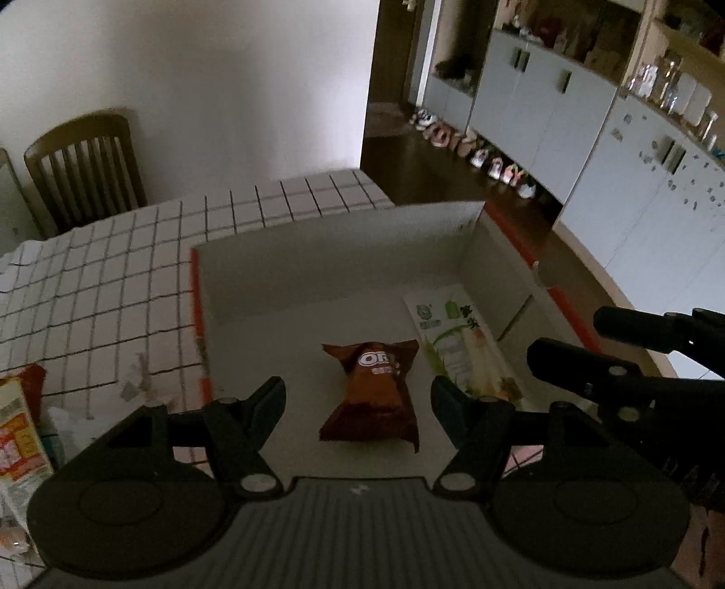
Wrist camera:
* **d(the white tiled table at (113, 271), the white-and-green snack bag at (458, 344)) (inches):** 16.5
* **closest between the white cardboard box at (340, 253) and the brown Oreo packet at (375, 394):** brown Oreo packet
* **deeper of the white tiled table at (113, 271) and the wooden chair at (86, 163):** wooden chair
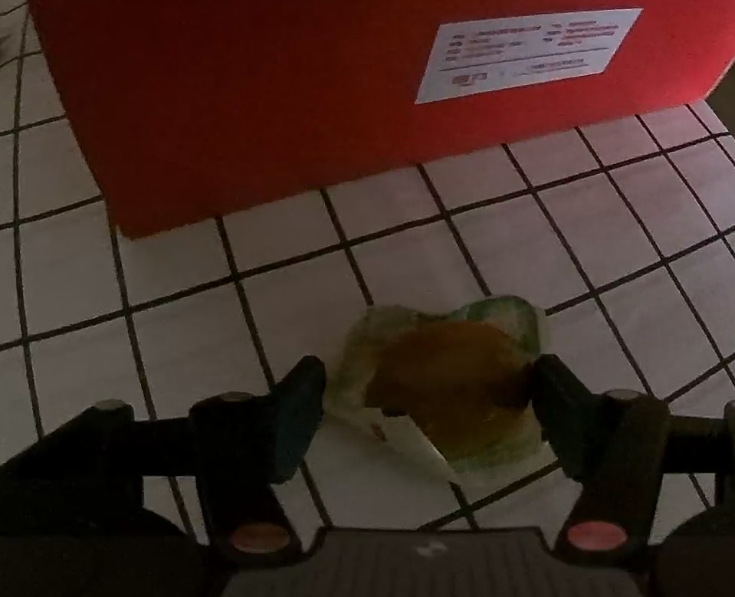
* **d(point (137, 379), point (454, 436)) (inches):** 3.8
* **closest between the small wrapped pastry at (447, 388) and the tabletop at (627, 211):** small wrapped pastry
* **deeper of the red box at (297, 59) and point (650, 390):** point (650, 390)
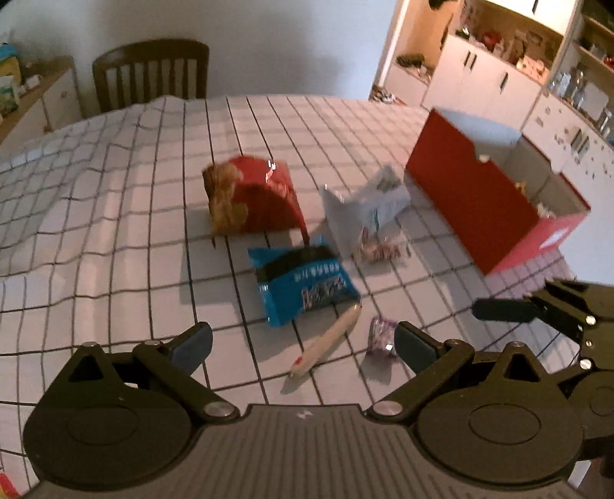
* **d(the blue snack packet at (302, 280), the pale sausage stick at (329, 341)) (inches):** 2.0
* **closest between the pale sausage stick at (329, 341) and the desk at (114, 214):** pale sausage stick
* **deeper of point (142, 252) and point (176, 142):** point (176, 142)
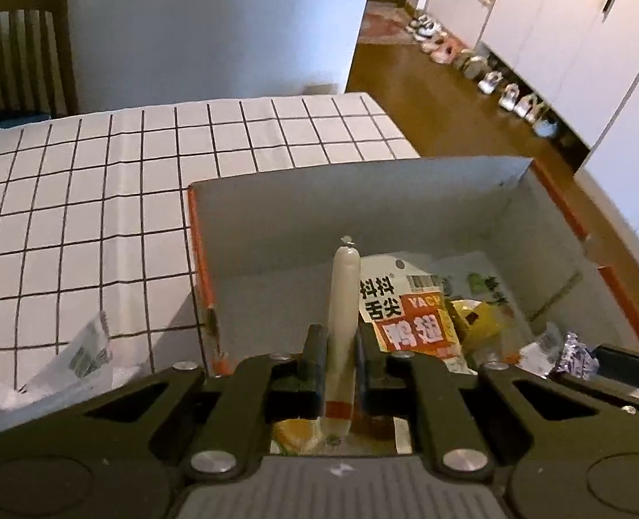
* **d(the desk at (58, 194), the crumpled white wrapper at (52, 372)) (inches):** 7.4
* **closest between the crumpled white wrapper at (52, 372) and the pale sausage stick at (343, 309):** pale sausage stick
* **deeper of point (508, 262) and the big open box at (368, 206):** point (508, 262)
